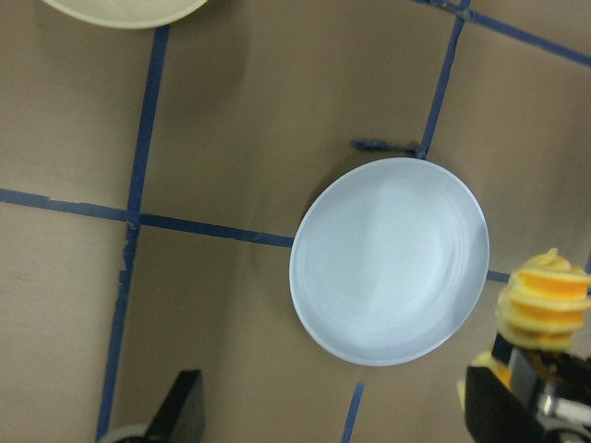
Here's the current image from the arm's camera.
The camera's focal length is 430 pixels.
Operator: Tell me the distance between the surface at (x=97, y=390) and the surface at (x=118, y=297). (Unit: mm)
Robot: 90 mm
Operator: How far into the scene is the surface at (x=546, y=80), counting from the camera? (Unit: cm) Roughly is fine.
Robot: 43 cm
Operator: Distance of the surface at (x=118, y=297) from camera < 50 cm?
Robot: yes
